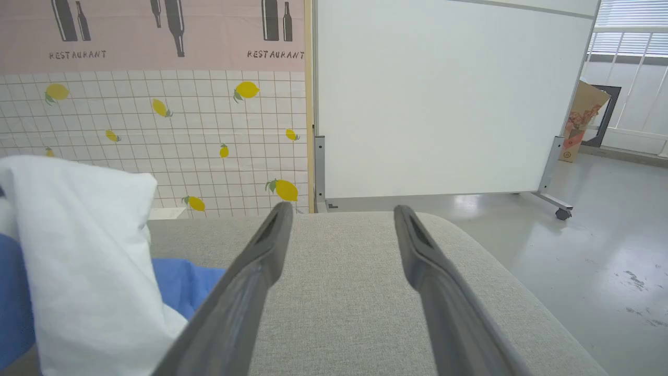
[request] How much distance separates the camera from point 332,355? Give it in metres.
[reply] 0.233 m or so.
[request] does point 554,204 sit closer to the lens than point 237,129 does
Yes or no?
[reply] No
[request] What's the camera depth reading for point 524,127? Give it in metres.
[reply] Its depth is about 1.154 m.
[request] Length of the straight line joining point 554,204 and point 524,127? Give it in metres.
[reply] It's about 0.396 m.
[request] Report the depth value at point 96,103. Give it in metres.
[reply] Looks like 0.791 m.
